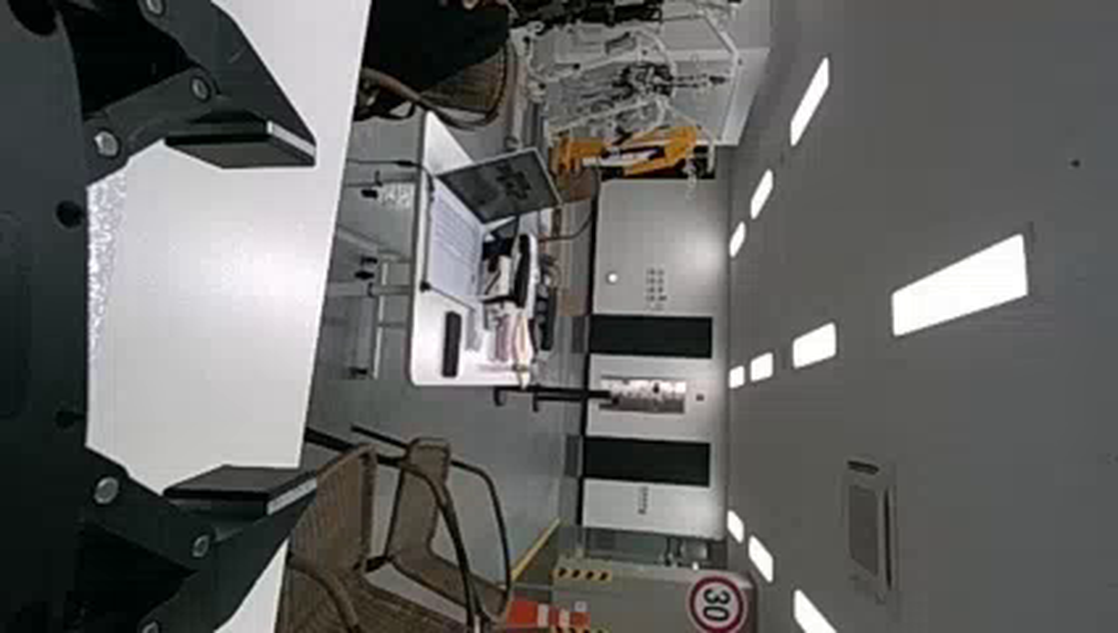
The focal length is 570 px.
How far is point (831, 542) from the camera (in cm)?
444.8
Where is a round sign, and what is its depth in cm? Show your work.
Pixel: (715, 600)
Endpoints: (689, 603), (744, 603)
Size in the image = 744 - 689 = 55 px
True size: about 41.7 cm
Distance = focal length * true size / size in the image = 570 * 41.7 / 55 = 432.2 cm
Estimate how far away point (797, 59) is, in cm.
595.8
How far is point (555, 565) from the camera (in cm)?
782.5
